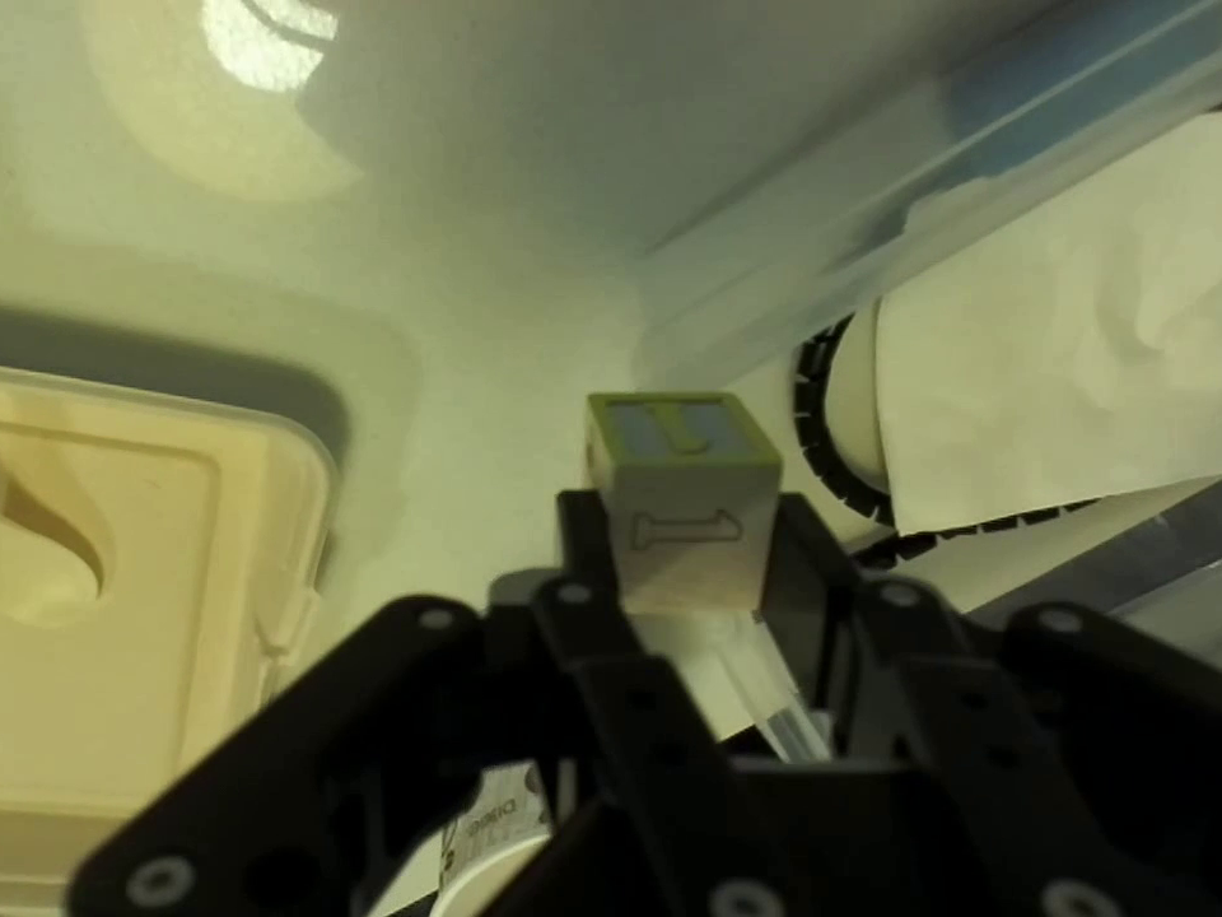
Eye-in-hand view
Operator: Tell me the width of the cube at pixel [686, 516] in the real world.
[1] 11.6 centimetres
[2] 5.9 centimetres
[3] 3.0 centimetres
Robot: [3]
